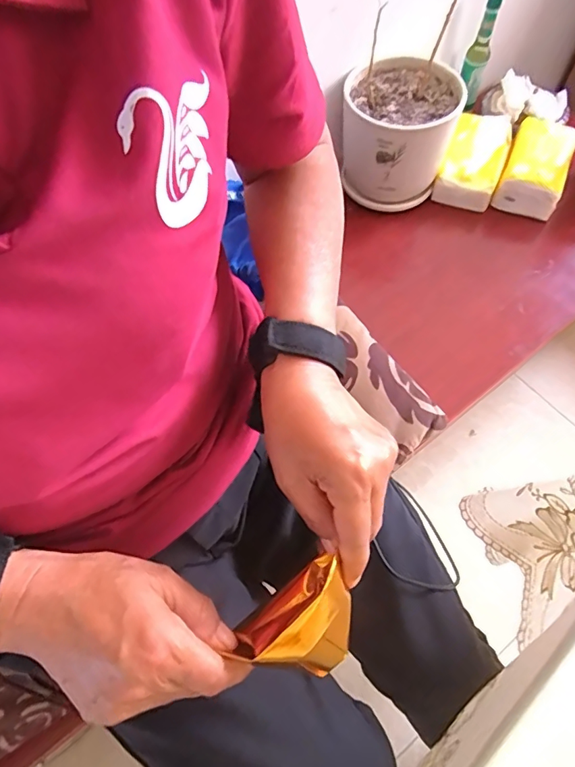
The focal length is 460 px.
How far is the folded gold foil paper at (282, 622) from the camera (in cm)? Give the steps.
Opposite edges: (223, 657), (337, 558)
Physical size: about 8.9 cm
Size in the image = sqrt((337 - 223)^2 + (657 - 558)^2) = 151 px
Distance = focal length * physical size / size in the image = 460 * 8.9 / 151 = 27.1 cm
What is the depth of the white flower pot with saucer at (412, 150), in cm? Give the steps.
Opposite edges: (402, 56), (402, 211)
Physical size: about 24.7 cm
Size in the image = 211 - 56 = 155 px
Distance = focal length * physical size / size in the image = 460 * 24.7 / 155 = 73.3 cm
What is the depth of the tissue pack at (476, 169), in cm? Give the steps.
Opposite edges: (492, 115), (456, 207)
Physical size: about 16.9 cm
Size in the image = sqrt((492 - 456)^2 + (207 - 115)^2) = 99 px
Distance = focal length * physical size / size in the image = 460 * 16.9 / 99 = 78.5 cm
